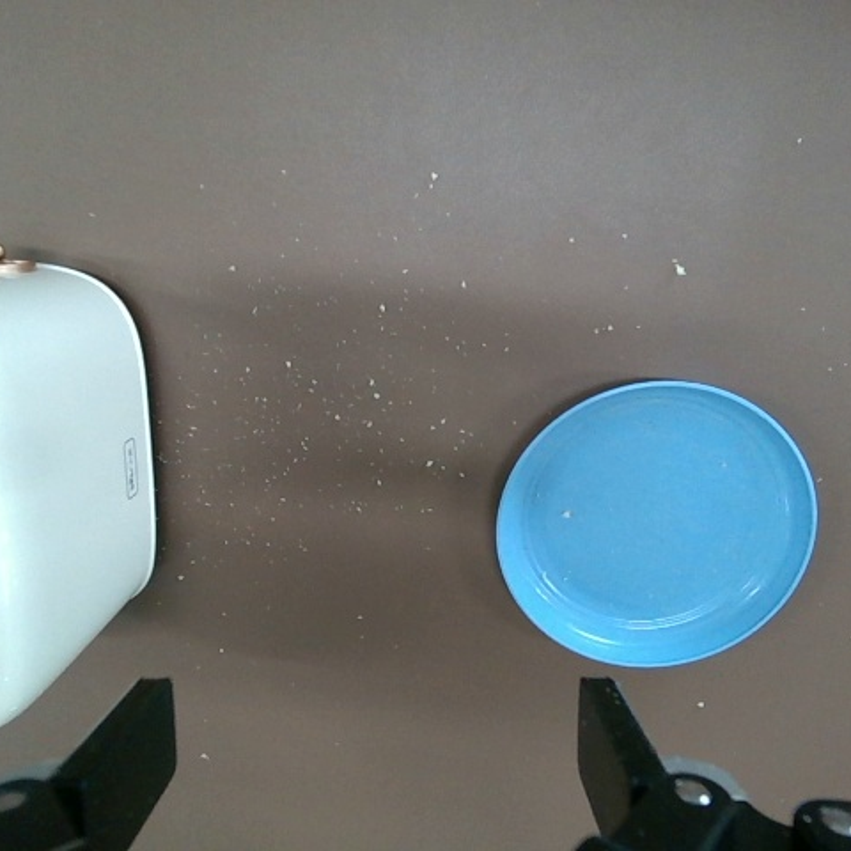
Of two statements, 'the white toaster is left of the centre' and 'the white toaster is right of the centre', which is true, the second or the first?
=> The first
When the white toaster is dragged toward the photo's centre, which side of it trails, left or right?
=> Left
